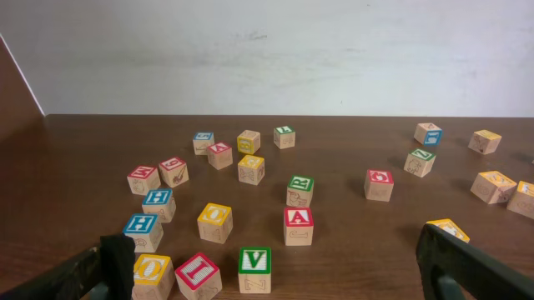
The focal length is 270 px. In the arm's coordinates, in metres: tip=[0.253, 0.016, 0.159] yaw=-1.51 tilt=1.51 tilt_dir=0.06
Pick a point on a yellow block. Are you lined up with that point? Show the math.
Yellow block: pixel (215, 212)
Going straight down, the gripper lands: below the image
Error right in the image ≈ -0.060 m
Error up in the image ≈ 0.169 m
Image right, in the arm's axes = (cos(yaw), sin(yaw)) = (cos(-1.51), sin(-1.51)) = (0.061, -0.998)
Image up, in the arm's axes = (-sin(yaw), cos(yaw)) = (0.998, 0.061)
Move = error right × image right + error up × image up = -0.060 × (0.061, -0.998) + 0.169 × (0.998, 0.061) = (0.165, 0.070) m
Target = tip + move = (0.253, 0.016) + (0.165, 0.070) = (0.418, 0.086) m
Distance to move = √(0.165² + 0.070²) = 0.179 m
Lined up (within 0.02 m)? 0.179 ≥ 0.02, so no
